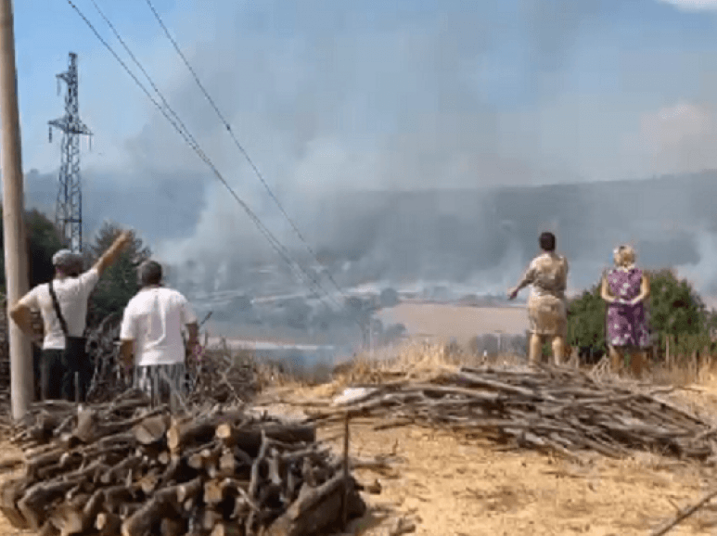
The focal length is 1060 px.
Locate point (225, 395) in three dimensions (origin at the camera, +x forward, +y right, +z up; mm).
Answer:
(10634, -1328, -1277)

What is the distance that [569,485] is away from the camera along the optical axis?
23.7 ft

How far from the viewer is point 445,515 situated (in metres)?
6.41

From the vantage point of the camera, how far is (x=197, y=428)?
624 centimetres

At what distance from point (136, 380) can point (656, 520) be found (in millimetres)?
3562

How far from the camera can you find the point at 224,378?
1042cm

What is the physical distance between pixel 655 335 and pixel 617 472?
336 inches

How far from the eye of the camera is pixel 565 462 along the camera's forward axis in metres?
7.94

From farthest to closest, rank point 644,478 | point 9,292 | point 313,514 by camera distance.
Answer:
point 9,292, point 644,478, point 313,514

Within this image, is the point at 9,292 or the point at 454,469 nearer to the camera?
the point at 454,469

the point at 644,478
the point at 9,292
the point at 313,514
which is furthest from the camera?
the point at 9,292

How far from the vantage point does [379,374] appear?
36.7 feet

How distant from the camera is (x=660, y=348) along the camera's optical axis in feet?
51.9

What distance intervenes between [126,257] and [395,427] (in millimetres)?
12805

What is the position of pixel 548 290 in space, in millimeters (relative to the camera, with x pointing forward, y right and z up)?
(11033, 1975, -236)

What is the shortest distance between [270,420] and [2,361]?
4.99 meters

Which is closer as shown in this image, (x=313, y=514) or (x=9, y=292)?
(x=313, y=514)

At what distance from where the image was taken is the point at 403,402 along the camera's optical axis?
9.44 metres

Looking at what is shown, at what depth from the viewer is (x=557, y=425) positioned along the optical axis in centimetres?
829

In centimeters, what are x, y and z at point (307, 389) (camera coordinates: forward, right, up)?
(1183, -57, -135)

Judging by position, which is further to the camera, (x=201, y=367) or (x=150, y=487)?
(x=201, y=367)

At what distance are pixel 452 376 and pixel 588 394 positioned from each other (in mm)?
1260

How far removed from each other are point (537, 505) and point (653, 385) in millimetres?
3462
